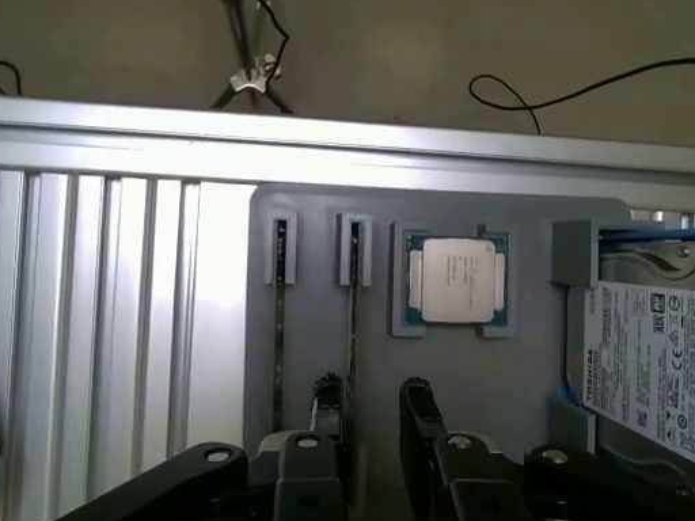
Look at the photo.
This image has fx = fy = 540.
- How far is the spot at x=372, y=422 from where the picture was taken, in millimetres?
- about 277 mm
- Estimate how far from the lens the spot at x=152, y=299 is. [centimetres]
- about 26.8 cm
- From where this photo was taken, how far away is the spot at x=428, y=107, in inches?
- about 44.8 in
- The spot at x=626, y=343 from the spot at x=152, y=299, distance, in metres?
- about 0.222 m
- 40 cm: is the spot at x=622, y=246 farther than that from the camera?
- no
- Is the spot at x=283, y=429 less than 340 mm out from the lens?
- yes
